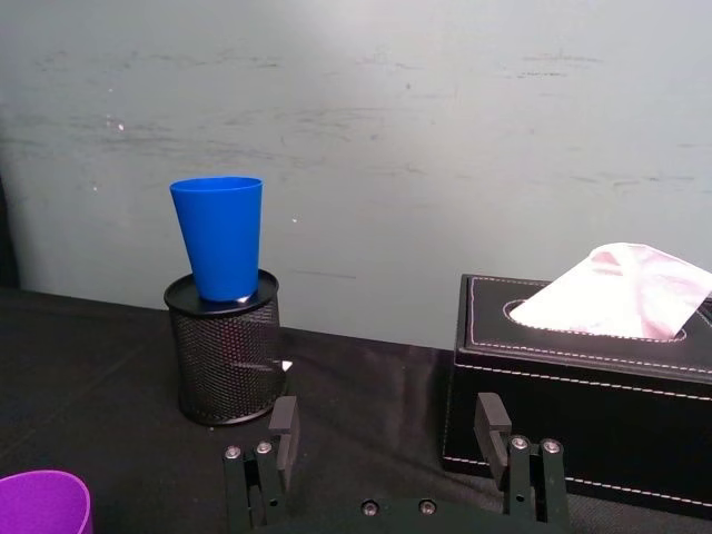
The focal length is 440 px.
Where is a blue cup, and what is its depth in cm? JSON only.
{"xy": [218, 208], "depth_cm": 28.0}
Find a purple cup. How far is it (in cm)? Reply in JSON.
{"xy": [40, 501], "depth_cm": 19.0}
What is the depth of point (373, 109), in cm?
62.8
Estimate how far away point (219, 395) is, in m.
0.318
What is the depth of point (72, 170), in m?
0.822
